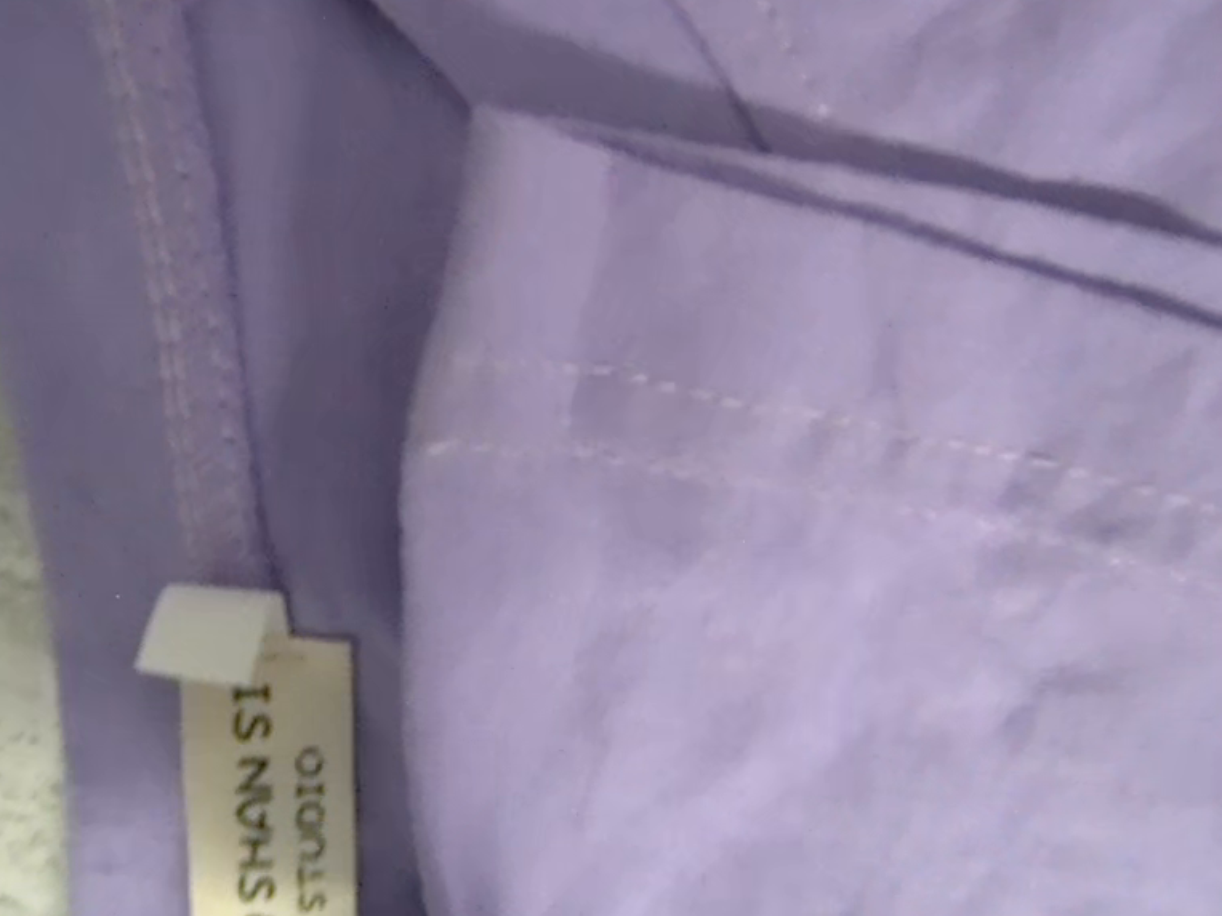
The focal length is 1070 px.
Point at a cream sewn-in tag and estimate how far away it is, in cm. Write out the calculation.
Pixel: (276, 731)
Endpoints: (187, 825), (353, 820)
Size in pixels = sqrt((353 - 187)^2 + (825 - 820)^2) = 166 px
Real size ≈ 1.7 cm
Depth = focal length * real size / size in pixels = 1070 * 1.7 / 166 = 11.0 cm
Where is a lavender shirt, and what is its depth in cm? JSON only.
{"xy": [1001, 189], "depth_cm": 9.0}
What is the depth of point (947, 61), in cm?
8.7
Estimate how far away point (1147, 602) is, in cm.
9.7
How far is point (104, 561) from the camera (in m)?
0.103
